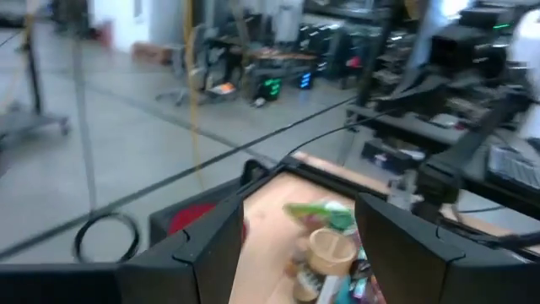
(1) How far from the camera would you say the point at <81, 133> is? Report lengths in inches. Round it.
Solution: Around 99 inches.
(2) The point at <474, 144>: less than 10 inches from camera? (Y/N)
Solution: N
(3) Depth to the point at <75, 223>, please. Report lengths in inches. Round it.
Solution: Maybe 61 inches.
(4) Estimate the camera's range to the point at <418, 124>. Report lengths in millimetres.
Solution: Around 963 millimetres.
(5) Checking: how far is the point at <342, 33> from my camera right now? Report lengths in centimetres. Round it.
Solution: Looks like 525 centimetres.
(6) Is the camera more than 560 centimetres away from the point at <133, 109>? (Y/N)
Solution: N
